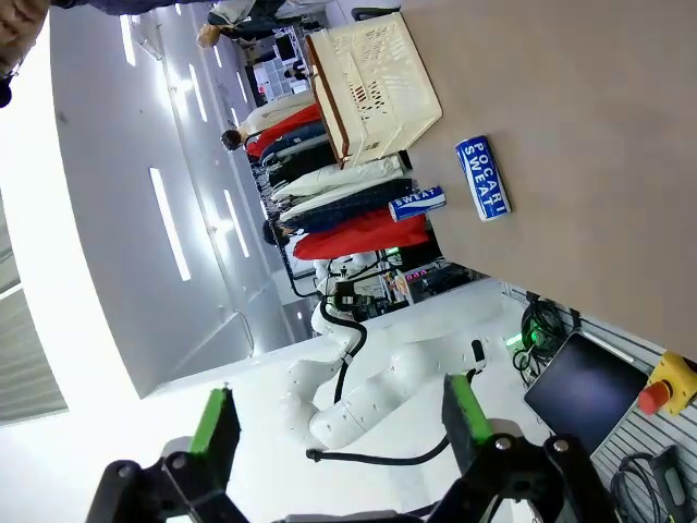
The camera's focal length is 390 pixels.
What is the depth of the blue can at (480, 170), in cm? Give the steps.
Actual size ~ 13.1 cm
Opposite edges: (469, 138), (497, 217)
Apparent size = sqrt((497 - 469)**2 + (217 - 138)**2) = 84 px
Distance from the camera = focal length * actual size / apparent size = 390 * 13.1 / 84 = 60.8 cm
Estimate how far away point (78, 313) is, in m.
1.989
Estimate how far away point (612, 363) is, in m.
0.569
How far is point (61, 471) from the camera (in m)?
2.127
